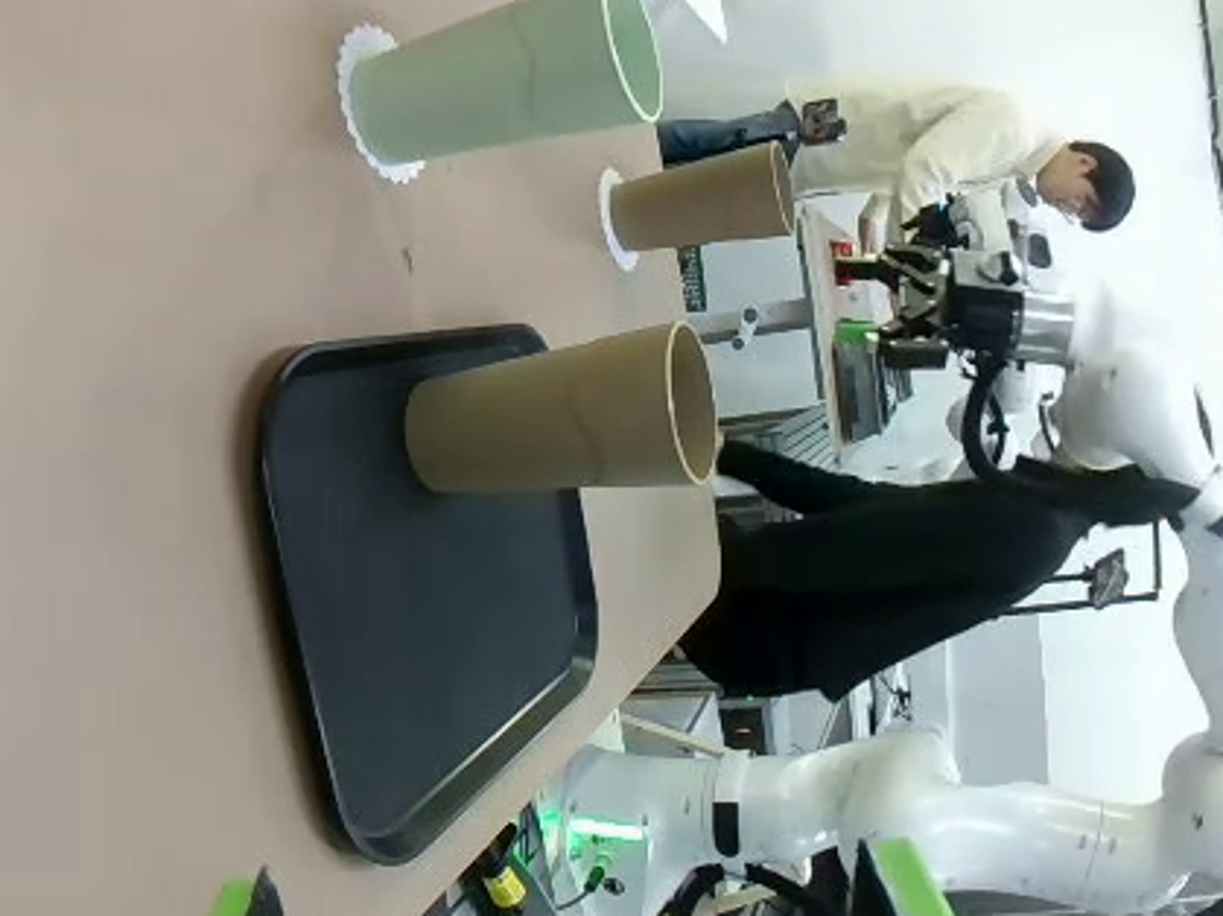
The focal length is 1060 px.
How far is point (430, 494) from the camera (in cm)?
60.0
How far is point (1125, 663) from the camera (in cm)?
326.7
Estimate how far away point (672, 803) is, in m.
1.02
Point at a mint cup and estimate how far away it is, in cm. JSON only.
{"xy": [553, 62], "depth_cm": 50.0}
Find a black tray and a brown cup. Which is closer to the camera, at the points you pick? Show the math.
Black tray: pixel (436, 608), depth: about 59.4 cm
Brown cup: pixel (617, 412), depth: about 51.8 cm
Comparison: 51.8 < 59.4
Closer to the camera: brown cup
